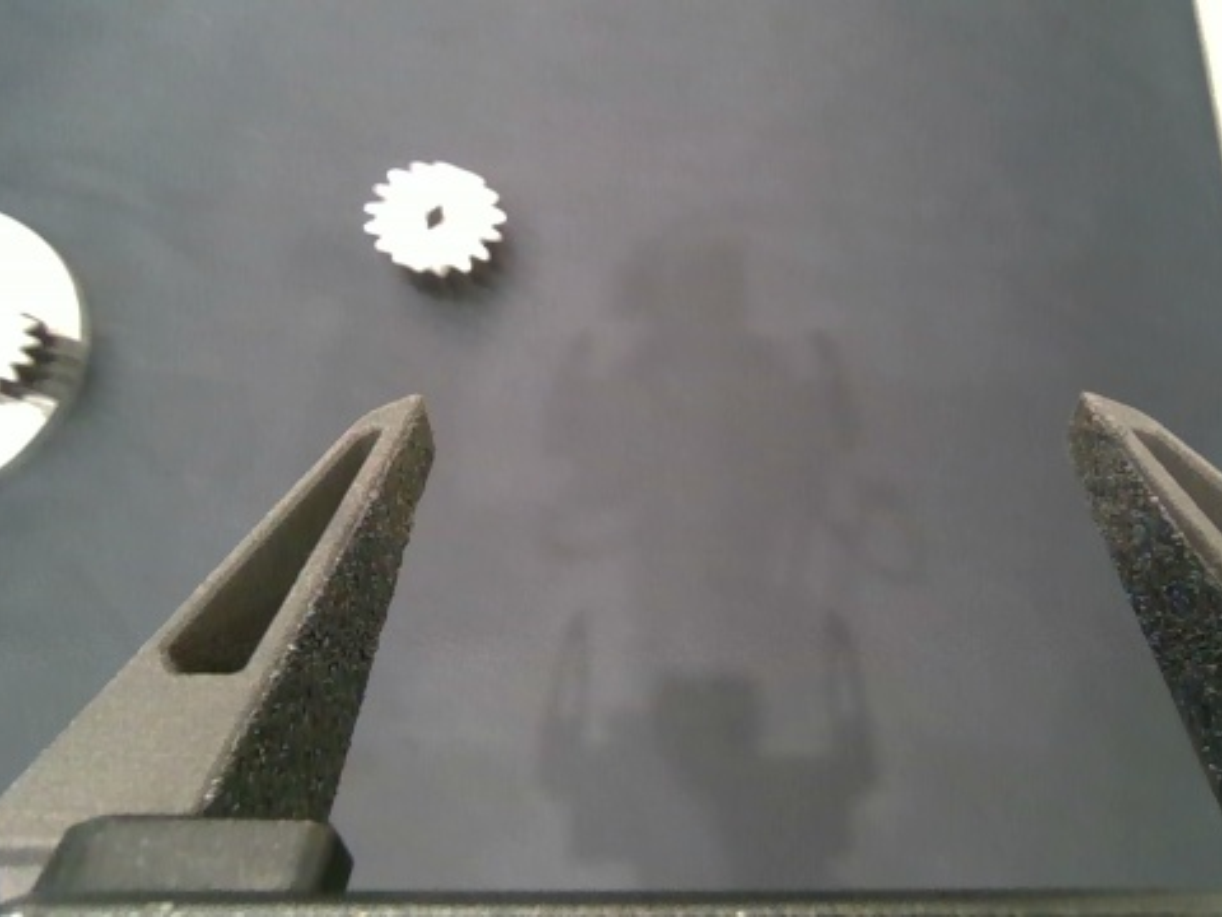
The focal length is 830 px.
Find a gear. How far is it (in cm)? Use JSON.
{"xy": [439, 217], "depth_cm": 35.5}
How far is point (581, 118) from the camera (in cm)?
39.7
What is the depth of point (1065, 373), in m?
0.372
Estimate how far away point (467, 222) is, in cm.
34.8
